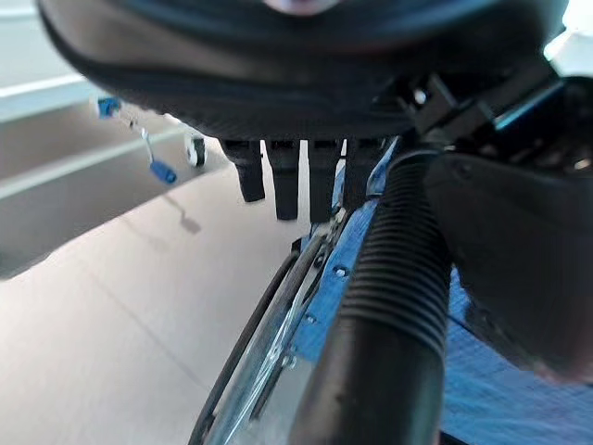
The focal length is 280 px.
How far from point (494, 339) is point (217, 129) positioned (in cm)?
9.5

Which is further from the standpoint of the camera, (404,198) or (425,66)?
(404,198)

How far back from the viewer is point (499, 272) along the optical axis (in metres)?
0.061

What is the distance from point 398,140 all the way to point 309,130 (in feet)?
0.135

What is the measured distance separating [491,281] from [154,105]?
8.4 cm

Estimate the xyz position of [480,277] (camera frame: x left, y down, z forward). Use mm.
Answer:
(-40, 10, 66)

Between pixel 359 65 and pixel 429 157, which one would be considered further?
pixel 429 157

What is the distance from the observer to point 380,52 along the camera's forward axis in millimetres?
50

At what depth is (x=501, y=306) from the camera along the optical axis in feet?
0.215

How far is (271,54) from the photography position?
0.166 feet

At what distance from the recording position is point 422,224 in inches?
2.76

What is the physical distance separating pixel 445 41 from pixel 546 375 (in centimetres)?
7.7

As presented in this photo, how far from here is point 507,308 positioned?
2.54 inches

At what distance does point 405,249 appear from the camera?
6.6 cm

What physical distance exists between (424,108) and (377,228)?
3.0cm

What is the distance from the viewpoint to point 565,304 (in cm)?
5.4

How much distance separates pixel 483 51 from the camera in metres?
0.051

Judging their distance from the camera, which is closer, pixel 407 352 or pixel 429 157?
pixel 407 352

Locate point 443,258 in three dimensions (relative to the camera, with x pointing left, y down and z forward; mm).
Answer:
(-32, 6, 68)

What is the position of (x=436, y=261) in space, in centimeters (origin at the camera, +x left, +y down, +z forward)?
(-3.0, 0.7, 6.6)

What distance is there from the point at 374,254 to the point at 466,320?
1.70 inches
